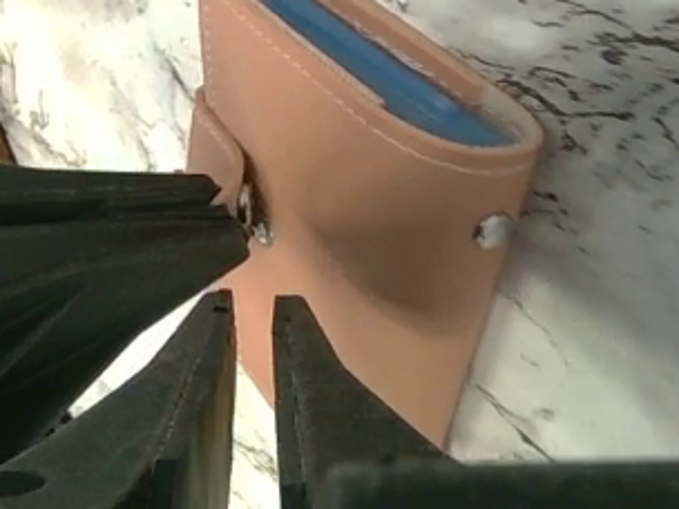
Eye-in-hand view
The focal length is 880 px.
Query: i need the depth for the spot at <50, 411>
In centimetres, please. Round it. Use a full sentence.
Result: From the viewpoint of this photo, the spot at <50, 411> is 17 cm away.
Query: Could you work out the distance between the spot at <398, 233> and the spot at <298, 159>? In centimetres, please. Round it. Use a full sentence.
Result: distance from the spot at <398, 233> to the spot at <298, 159> is roughly 3 cm
Query: Please tell me the depth of the spot at <398, 233> as seen from the camera. In centimetres, please. Round it. Use a full sentence.
Result: From the look of it, the spot at <398, 233> is 15 cm from the camera.
Query: Compute the depth of the spot at <318, 239> in camera coordinates. In centimetres, please. Round it. Use a full sentence.
Result: The spot at <318, 239> has a depth from the camera of 17 cm.
Query: Estimate depth: the spot at <298, 159>. In centimetres, please. Round it. Use a full sentence.
Result: The distance between the lens and the spot at <298, 159> is 16 cm.
Query: Tell me the distance from the viewpoint to the spot at <517, 233>. In centimetres, please. Round it. Use a full sentence.
Result: The camera depth at the spot at <517, 233> is 15 cm.
